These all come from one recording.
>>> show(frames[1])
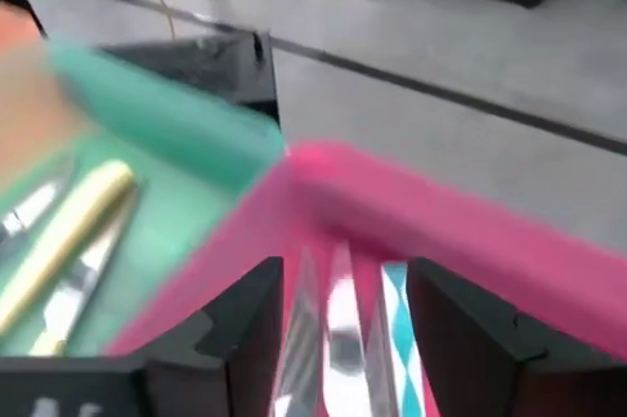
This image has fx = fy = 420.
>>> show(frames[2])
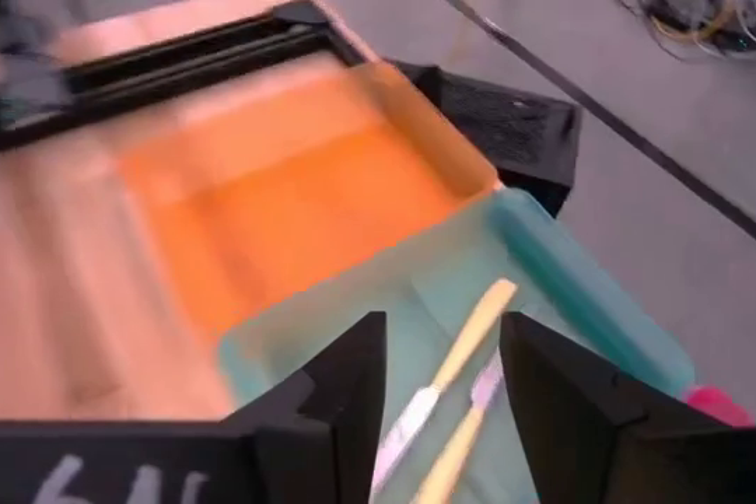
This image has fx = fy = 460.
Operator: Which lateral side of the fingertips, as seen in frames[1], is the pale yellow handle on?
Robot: Left
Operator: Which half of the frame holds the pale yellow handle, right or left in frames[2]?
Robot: Right
